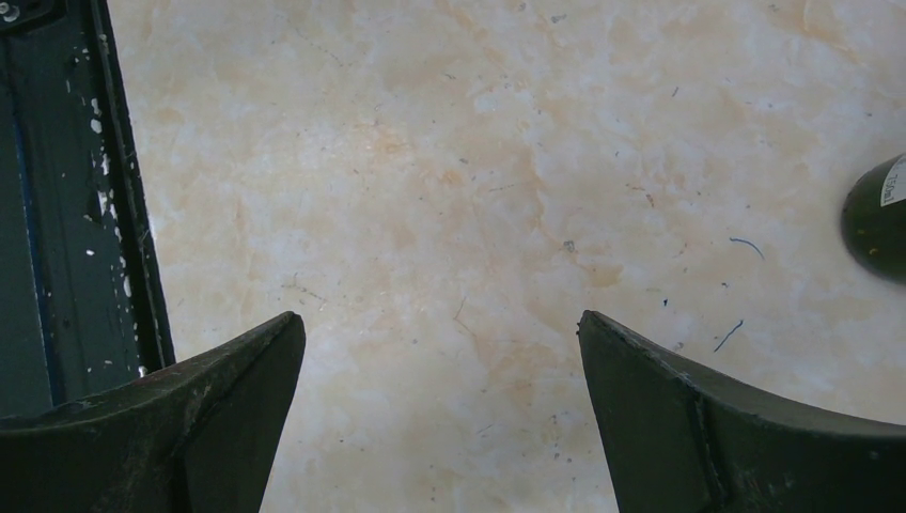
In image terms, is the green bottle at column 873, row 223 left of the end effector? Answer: No.
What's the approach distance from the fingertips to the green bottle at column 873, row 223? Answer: 8.6 cm.
